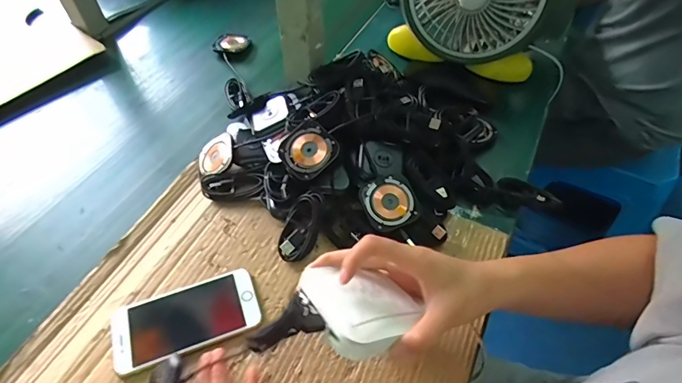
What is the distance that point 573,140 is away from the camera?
0.841 metres

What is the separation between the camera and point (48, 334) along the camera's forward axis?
39.6 cm

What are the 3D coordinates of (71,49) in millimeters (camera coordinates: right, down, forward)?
(-451, -239, 675)

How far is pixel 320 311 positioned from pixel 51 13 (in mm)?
797

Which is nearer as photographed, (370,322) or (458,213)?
(370,322)

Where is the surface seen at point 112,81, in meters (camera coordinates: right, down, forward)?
(-0.390, -0.188, 0.689)

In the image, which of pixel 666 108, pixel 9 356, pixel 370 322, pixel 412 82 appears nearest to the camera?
pixel 370 322

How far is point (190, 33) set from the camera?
0.924m

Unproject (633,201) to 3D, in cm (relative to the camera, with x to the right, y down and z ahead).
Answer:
(68.4, 2.4, 94.3)

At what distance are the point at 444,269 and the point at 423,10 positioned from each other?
1.722 ft

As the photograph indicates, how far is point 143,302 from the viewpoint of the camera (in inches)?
15.96

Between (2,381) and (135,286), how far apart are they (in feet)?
0.434

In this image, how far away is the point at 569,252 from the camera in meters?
0.387

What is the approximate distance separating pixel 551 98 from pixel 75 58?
759mm

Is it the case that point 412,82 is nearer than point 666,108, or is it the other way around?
point 412,82

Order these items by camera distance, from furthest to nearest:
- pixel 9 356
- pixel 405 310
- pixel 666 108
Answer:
pixel 666 108
pixel 9 356
pixel 405 310

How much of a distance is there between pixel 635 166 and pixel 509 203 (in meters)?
0.560

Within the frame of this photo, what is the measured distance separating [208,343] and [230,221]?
0.143 m

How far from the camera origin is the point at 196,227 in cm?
47.0

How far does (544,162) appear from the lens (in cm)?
91.1

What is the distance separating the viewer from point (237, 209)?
48.2cm

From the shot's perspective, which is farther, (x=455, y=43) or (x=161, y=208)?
(x=455, y=43)

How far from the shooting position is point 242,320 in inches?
15.51
